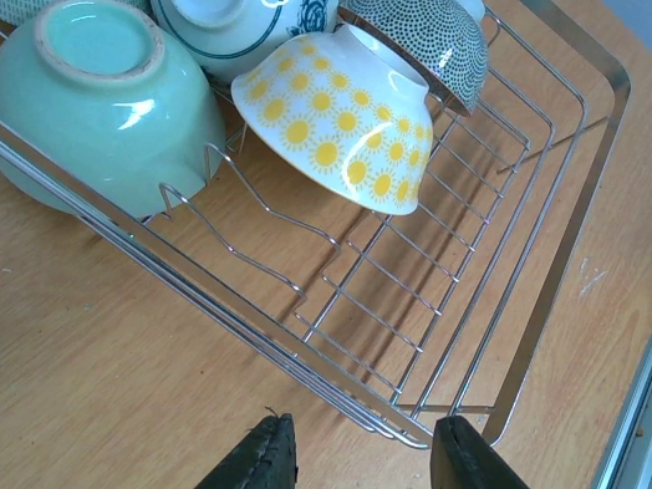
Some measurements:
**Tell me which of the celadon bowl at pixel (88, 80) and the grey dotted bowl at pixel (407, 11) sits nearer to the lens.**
The celadon bowl

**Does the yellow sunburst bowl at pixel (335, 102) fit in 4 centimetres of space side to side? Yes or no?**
No

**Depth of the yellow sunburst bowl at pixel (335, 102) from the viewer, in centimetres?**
About 22.3 centimetres

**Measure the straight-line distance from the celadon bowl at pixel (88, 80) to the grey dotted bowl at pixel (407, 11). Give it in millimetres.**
About 173 millimetres

